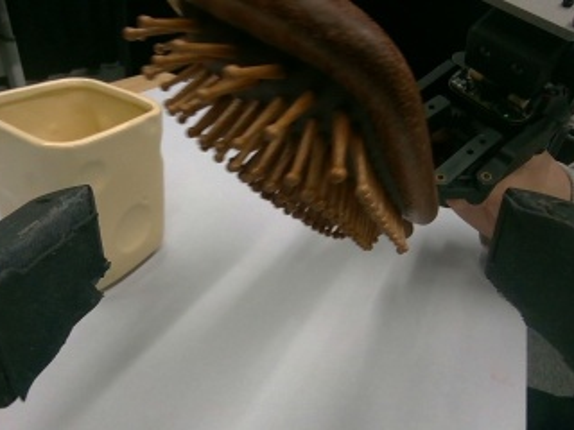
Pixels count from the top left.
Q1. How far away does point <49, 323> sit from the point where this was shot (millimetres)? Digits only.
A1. 66

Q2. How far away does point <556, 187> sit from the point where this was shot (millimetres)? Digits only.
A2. 258

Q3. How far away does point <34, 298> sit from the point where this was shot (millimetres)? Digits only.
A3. 62

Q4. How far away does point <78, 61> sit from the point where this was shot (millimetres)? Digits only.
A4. 1945

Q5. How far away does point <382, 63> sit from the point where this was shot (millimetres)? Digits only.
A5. 86

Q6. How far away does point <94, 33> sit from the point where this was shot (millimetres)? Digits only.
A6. 1927

